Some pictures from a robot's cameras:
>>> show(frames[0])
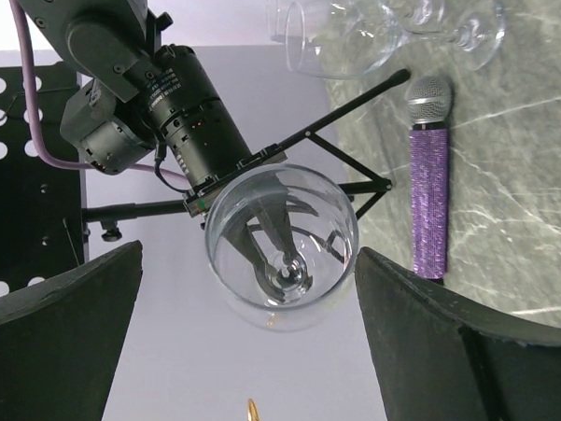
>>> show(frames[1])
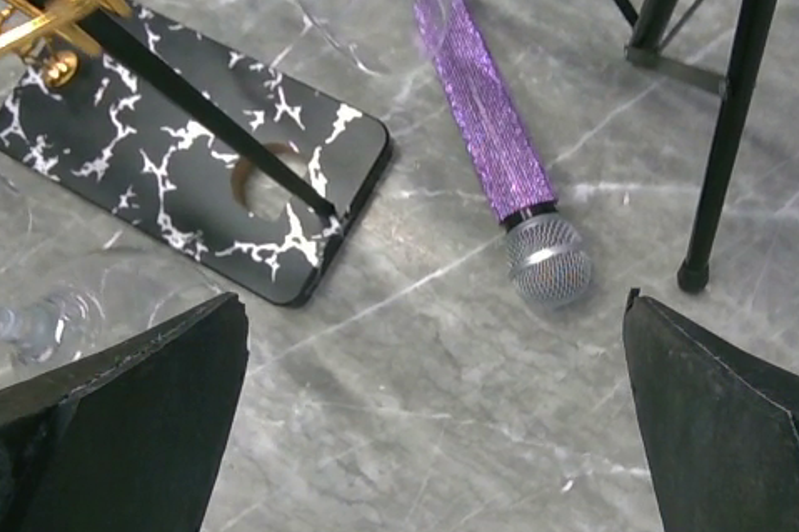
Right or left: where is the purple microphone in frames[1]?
right
